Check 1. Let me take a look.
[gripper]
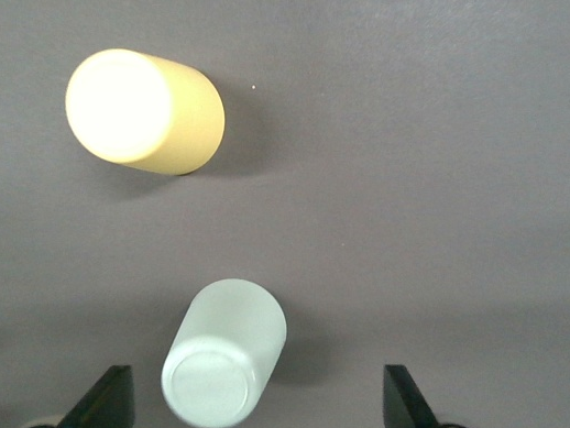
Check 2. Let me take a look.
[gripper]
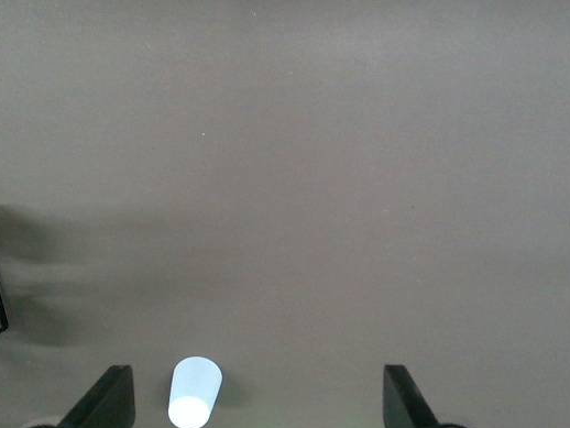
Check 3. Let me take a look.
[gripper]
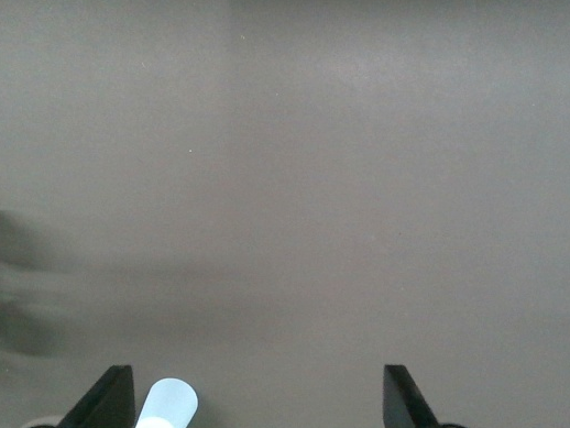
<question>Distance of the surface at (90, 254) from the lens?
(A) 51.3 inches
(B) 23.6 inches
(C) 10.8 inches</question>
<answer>B</answer>
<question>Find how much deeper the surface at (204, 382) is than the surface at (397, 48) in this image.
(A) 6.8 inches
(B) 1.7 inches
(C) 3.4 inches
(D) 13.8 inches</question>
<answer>C</answer>
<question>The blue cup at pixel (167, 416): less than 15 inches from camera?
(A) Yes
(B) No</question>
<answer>B</answer>
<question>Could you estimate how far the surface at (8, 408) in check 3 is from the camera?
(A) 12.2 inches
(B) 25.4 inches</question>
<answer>B</answer>
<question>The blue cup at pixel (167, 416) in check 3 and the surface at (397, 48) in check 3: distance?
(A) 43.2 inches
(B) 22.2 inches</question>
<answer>B</answer>
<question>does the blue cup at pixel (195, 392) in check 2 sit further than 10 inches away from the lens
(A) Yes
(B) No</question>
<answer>A</answer>
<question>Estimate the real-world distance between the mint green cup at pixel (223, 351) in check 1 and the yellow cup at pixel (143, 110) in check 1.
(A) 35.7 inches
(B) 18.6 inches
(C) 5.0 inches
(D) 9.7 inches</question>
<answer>C</answer>
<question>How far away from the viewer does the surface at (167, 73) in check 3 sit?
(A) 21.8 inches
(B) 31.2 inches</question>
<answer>A</answer>
